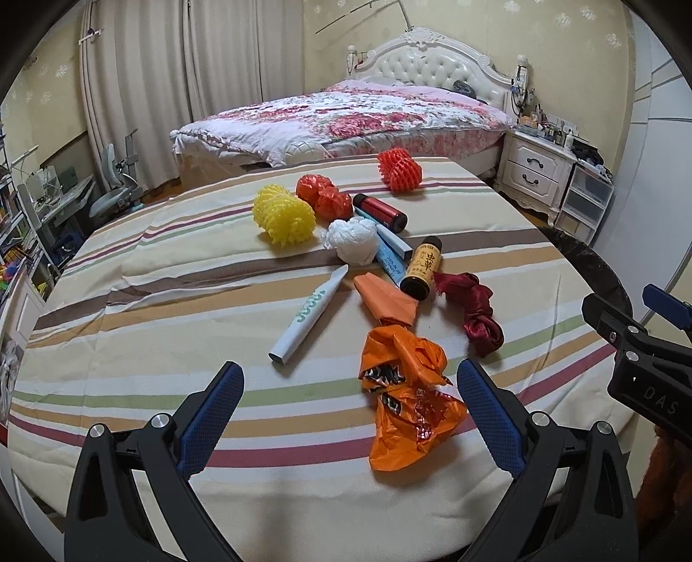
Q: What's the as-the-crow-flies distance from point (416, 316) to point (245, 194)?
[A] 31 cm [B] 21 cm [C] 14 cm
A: A
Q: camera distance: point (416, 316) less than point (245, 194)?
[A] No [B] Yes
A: B
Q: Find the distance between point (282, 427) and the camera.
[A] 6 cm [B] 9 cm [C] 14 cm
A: C
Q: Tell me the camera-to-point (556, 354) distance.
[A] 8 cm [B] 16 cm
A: B
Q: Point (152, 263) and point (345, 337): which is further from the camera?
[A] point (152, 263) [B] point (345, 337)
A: A
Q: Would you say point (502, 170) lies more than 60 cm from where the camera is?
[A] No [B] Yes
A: B
